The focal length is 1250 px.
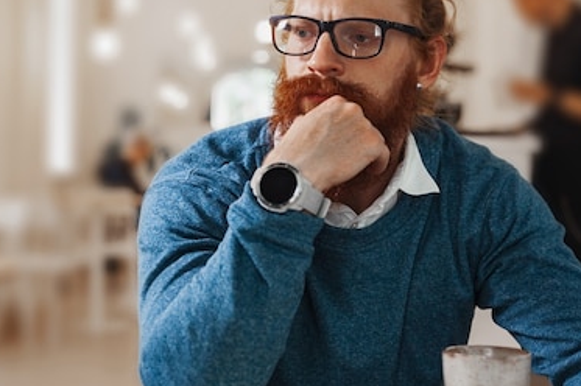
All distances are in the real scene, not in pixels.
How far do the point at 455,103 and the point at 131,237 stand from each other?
690 centimetres

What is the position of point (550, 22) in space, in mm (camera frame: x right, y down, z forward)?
(1134, -744, 5471)

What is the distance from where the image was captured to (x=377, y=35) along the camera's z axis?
1.54 metres

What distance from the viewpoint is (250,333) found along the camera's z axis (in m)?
1.30

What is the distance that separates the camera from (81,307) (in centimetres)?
886

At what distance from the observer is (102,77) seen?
13731 mm

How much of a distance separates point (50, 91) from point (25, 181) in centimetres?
253

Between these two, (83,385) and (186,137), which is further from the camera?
(83,385)

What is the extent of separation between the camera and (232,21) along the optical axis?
1413 centimetres

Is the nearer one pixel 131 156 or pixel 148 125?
pixel 131 156

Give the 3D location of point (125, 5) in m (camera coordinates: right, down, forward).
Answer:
(-1.80, -2.05, 13.60)

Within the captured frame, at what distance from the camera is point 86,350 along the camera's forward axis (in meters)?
6.67

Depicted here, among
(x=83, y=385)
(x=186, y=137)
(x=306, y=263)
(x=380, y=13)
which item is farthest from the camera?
(x=83, y=385)

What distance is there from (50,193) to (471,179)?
927 centimetres

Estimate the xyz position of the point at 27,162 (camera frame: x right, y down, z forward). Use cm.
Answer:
(-200, -23, 946)

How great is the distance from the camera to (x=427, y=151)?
1609 mm

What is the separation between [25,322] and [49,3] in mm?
3974

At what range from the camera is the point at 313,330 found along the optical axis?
151 cm

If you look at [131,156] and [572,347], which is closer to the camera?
[572,347]

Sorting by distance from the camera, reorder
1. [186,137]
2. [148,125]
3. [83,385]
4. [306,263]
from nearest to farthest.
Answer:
[306,263] < [186,137] < [83,385] < [148,125]

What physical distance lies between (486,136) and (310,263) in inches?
79.3

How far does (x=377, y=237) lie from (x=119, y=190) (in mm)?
8868

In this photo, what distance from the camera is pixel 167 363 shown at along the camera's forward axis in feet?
4.24
